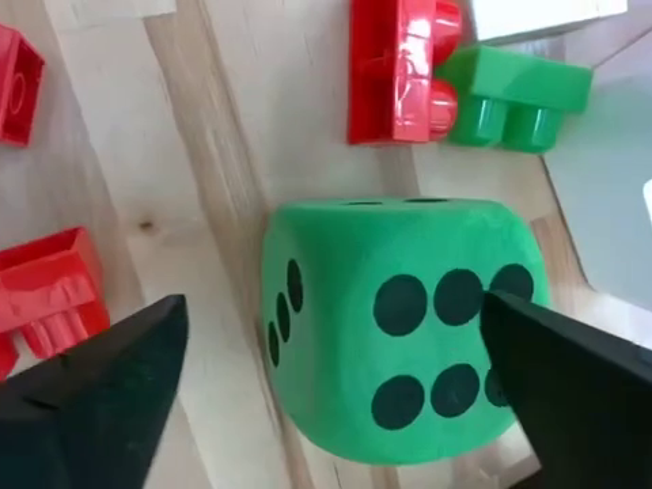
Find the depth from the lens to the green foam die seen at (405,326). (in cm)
roughly 13cm
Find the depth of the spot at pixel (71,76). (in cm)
roughly 15cm
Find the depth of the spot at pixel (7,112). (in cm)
roughly 12cm
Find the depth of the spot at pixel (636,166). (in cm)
roughly 19cm
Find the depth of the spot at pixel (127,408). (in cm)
roughly 8cm
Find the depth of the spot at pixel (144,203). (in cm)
roughly 17cm
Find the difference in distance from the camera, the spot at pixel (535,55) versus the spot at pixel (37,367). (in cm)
roughly 16cm
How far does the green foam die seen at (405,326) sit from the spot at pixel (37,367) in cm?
roughly 9cm
